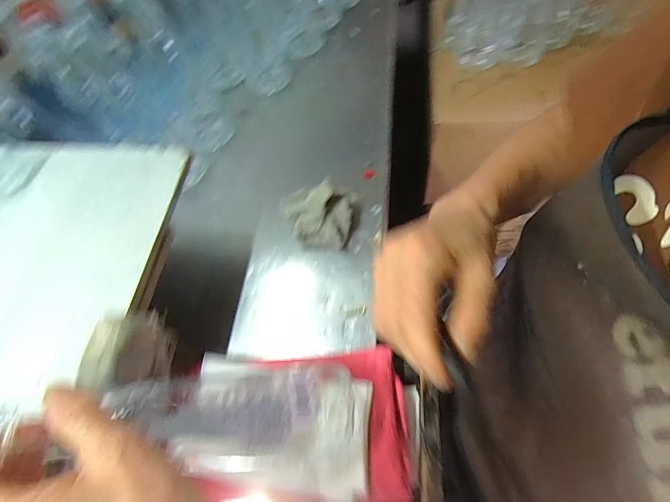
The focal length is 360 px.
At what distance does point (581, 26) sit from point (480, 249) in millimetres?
711

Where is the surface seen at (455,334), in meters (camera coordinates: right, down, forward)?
(0.069, 0.048, 0.205)

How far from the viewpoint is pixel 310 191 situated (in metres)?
0.43

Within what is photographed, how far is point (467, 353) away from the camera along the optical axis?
201 mm

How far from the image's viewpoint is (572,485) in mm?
183

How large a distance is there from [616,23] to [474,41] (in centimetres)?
28.9

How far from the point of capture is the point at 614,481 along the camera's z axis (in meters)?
0.16

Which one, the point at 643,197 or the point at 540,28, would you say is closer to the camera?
the point at 643,197

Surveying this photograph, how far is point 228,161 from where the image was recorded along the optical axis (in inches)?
19.86

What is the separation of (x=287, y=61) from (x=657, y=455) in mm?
634

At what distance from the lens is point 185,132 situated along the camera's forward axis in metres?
0.53

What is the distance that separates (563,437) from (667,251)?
4.35 inches

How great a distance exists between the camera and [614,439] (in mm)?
169

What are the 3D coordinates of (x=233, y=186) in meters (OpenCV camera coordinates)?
(-0.141, -0.089, 0.498)

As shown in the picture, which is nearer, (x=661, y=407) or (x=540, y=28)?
(x=661, y=407)

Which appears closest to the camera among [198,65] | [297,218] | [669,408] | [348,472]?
[669,408]

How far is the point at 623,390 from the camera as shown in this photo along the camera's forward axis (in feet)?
0.57

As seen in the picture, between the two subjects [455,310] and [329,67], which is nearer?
[455,310]

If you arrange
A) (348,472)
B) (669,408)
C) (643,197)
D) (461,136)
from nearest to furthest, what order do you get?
(669,408)
(643,197)
(348,472)
(461,136)

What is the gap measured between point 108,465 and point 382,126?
0.69 m

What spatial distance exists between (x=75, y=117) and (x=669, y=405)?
59.1 cm

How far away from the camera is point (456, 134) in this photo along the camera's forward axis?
1.994 ft

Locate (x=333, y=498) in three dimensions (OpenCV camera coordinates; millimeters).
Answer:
(-1, 182, 264)
